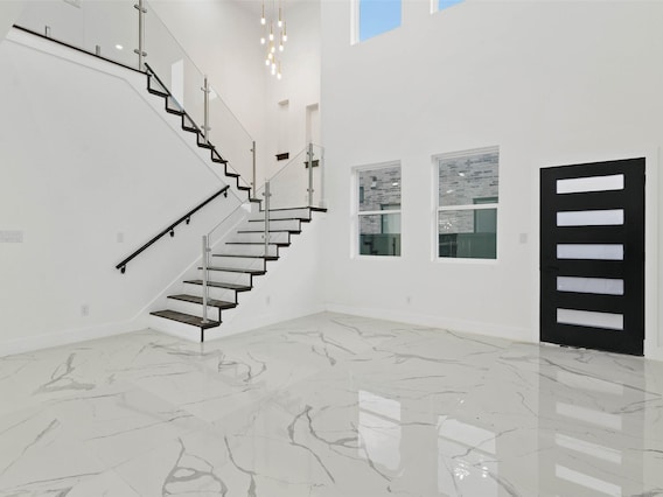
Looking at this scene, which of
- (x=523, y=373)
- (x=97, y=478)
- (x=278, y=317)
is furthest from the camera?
(x=278, y=317)

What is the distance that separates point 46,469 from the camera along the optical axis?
7.03 ft

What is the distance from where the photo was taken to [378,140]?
645cm

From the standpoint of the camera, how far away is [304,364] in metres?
4.07

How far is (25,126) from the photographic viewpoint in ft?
14.2

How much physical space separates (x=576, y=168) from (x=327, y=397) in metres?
3.98

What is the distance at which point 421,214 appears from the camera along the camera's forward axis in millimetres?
5992

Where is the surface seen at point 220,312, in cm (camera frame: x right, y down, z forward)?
(-146, 83, 511)

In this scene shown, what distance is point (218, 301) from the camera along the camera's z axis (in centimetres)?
547

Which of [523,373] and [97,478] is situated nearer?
[97,478]

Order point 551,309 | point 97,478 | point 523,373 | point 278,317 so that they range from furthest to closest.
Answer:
point 278,317, point 551,309, point 523,373, point 97,478

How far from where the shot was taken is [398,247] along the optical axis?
20.9ft

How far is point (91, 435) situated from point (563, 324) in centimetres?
501

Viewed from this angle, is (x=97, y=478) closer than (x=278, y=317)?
Yes

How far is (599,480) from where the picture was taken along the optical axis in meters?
2.19

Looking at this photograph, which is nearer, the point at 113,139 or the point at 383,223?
the point at 113,139

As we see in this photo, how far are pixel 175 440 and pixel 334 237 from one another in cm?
483

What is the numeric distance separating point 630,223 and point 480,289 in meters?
1.82

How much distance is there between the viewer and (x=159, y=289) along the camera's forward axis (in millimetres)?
5732

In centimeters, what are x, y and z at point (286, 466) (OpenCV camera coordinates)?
(-26, 124, 223)

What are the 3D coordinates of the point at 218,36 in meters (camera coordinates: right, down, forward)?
(-2.54, -4.77, 8.77)

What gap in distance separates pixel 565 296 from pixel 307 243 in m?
3.77

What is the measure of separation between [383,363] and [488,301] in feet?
6.79
